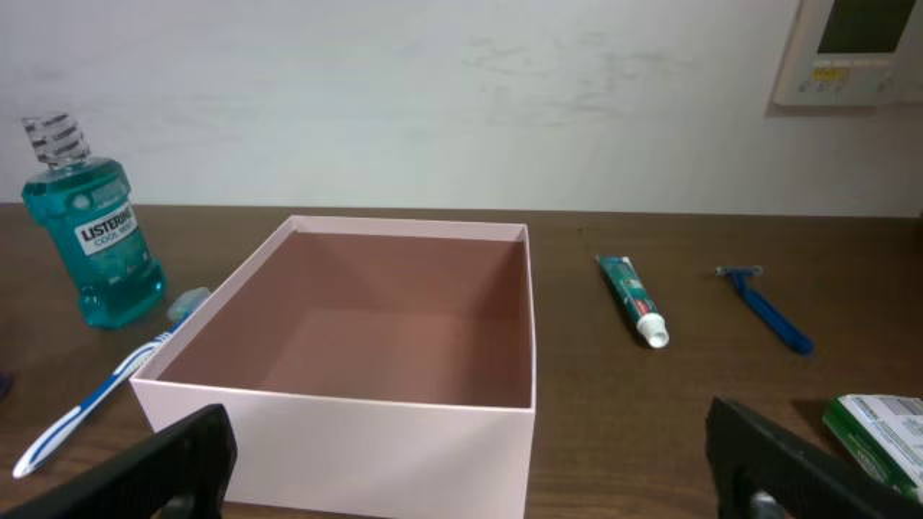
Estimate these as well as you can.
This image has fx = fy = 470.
<question>How far is the fingertip position from the blue bottle at (x=75, y=195), in cm? Roughly is fine.</question>
<answer>40 centimetres.</answer>
<question>Tell me the gap between the fingertips and the toothpaste tube at (x=616, y=265). I need it in cm. Roughly is fine.</question>
<answer>41 centimetres.</answer>
